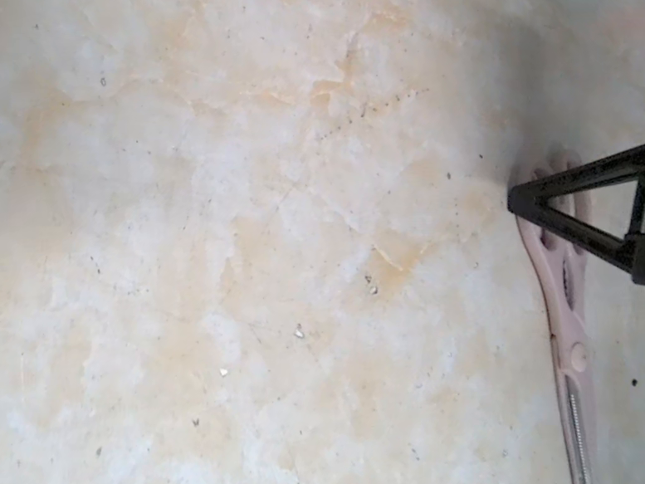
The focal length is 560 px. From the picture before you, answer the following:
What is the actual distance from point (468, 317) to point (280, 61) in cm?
17.8

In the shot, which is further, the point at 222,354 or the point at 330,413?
the point at 330,413

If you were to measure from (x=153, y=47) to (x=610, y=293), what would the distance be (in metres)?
0.38

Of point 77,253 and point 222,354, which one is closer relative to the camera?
point 77,253

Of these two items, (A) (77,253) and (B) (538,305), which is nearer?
(A) (77,253)

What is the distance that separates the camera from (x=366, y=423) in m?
0.30

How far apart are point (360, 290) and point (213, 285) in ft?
0.30

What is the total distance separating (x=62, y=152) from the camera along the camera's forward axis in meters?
0.20

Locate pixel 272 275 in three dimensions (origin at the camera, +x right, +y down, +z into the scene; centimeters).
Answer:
(-2.5, 1.5, 26.6)

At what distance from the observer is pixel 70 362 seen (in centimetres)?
19.2

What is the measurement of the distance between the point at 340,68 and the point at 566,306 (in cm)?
22.2

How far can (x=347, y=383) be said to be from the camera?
0.29m

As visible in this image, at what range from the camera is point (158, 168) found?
0.744 feet

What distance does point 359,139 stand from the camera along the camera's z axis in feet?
1.04

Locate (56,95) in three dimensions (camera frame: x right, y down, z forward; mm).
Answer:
(-100, -54, 196)

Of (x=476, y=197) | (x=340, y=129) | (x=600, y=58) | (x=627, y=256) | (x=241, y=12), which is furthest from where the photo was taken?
(x=600, y=58)

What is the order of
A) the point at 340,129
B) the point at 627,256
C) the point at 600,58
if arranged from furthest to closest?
the point at 600,58 > the point at 627,256 > the point at 340,129

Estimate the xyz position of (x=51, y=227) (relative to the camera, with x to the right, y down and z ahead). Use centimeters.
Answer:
(-10.0, -0.5, 19.0)

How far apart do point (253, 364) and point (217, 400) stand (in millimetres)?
24

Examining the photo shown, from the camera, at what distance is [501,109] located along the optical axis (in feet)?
1.36

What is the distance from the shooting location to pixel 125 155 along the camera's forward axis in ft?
0.71

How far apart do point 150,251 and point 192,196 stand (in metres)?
0.03

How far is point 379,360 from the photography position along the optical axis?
312 millimetres
